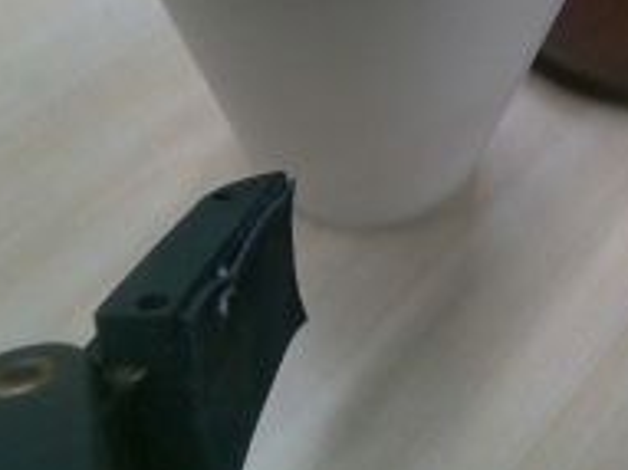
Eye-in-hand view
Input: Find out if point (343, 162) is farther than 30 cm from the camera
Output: No.
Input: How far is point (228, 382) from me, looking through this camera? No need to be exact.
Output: 8 cm.
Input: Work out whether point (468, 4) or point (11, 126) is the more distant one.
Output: Point (11, 126).
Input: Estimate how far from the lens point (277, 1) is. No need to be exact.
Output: 9 cm.
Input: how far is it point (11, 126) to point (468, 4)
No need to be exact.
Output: 14 cm.
